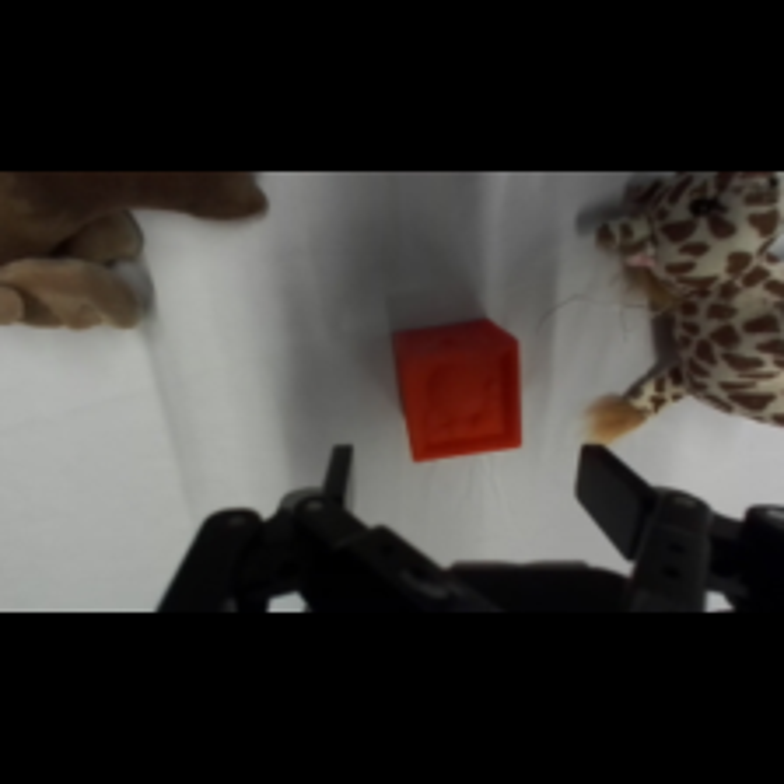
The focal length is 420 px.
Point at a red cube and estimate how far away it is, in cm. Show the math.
Location: (456, 390)
Edge pixels: (399, 397), (521, 380)
Apparent span = √((521 − 399)² + (397 − 380)²) = 123 px
Actual span ≈ 5.7 cm
Distance = focal length × actual span ÷ apparent span = 420 × 5.7 ÷ 123 = 19.5 cm
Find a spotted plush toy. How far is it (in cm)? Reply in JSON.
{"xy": [701, 288], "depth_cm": 20.0}
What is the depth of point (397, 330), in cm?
24.3
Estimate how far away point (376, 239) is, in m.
0.23
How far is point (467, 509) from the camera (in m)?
0.29
